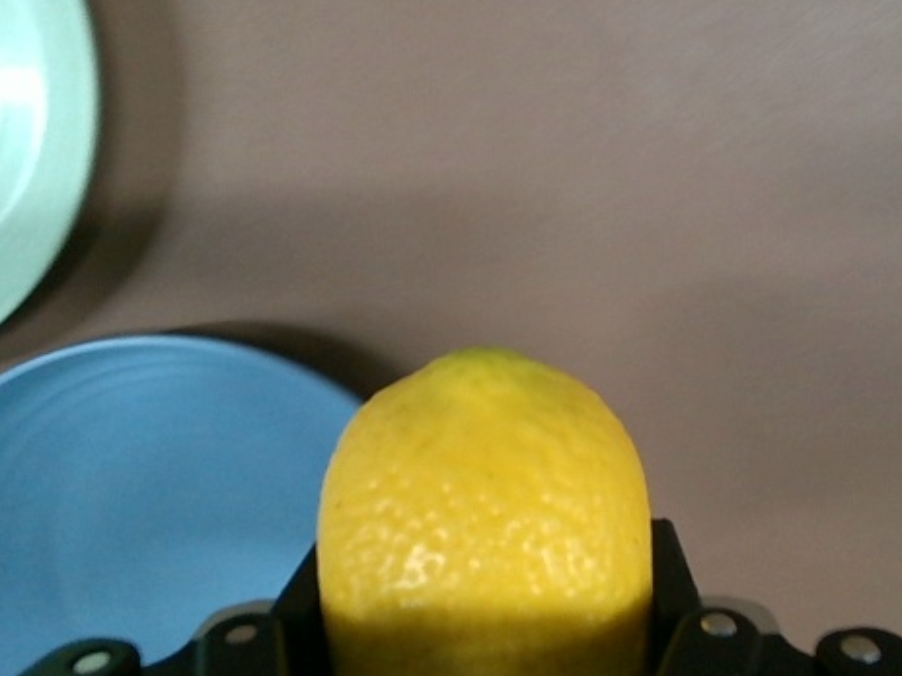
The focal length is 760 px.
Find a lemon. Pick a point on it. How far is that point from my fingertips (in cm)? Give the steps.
Where the fingertips would meet: pixel (500, 548), depth ≈ 16.4 cm
Lemon: pixel (482, 532), depth ≈ 10.5 cm
Forward = object depth - fingertip depth = 10.5 - 16.4 = -5.9 cm
Right of the fingertips ≈ 0.1 cm
Down from the fingertips ≈ -2.4 cm
Total distance = √(forward² + right² + down²) = √((-5.9)² + 0.1² + (-2.4)²) = 6.4 cm
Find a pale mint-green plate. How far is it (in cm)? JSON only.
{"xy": [10, 84], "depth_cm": 22.7}
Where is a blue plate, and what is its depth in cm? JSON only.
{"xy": [123, 489], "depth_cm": 25.3}
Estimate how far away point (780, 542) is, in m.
0.275
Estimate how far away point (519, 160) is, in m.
0.247
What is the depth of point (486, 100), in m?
0.243
